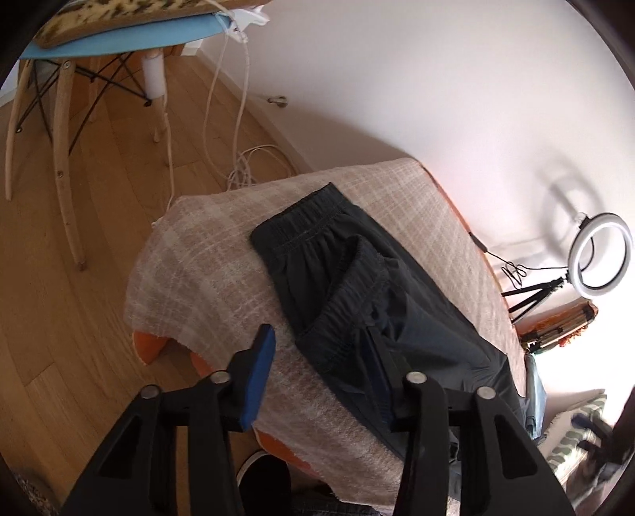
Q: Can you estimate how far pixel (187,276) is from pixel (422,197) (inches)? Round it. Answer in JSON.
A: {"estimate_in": 16}
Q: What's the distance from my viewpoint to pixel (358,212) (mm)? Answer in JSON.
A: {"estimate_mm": 223}
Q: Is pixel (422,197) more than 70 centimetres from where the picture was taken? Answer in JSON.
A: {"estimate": false}
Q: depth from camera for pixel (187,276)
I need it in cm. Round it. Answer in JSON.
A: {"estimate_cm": 13}
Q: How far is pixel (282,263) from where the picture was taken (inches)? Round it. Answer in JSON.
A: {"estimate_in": 6}
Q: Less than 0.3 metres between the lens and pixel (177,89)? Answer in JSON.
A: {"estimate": false}
